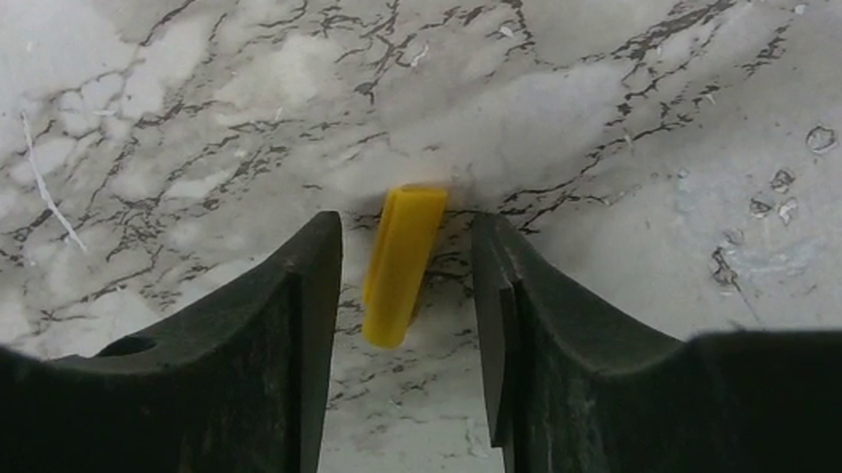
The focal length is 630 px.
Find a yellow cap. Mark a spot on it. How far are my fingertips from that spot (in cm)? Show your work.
Where the fingertips would meet: pixel (407, 225), depth ≈ 14.9 cm
Yellow cap: pixel (413, 208), depth ≈ 14.8 cm
Forward = object depth - fingertip depth = 14.8 - 14.9 = -0.1 cm
Right of the fingertips ≈ 0.1 cm
Down from the fingertips ≈ -0.4 cm
Straight-line distance = √(forward² + right² + down²) = √((-0.1)² + 0.1² + (-0.4)²) = 0.4 cm
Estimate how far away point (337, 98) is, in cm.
15.6
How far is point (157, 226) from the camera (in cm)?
17.3
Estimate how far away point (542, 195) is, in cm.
15.0
